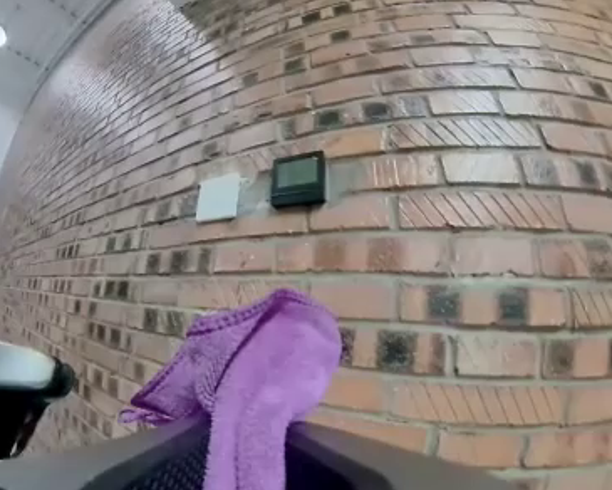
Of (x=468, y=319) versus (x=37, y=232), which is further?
(x=37, y=232)

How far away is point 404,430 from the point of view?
0.270 metres

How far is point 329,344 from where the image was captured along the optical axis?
4.22 inches

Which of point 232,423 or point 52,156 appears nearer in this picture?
point 232,423

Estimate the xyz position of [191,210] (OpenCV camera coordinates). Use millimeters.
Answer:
(-228, -76, 483)

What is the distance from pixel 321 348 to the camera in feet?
0.342

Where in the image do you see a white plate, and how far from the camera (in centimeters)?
[218, 200], 45.8 centimeters

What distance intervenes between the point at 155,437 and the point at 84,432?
0.812 m

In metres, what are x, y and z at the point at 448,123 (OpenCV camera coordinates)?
(0.224, -0.189, 0.377)

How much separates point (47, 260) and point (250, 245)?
0.999 metres

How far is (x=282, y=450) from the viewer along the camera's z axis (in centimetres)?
6.9

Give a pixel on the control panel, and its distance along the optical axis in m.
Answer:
(299, 175), 0.413 m

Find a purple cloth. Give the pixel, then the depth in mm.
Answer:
(257, 366), 87 mm

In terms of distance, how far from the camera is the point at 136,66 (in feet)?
2.743

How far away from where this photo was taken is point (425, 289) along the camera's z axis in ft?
1.052

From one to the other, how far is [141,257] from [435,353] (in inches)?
23.00

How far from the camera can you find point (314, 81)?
48.0 cm

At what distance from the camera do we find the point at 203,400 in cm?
7.9

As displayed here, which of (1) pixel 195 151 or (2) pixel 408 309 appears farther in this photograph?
(1) pixel 195 151

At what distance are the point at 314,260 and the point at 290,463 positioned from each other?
0.312 m
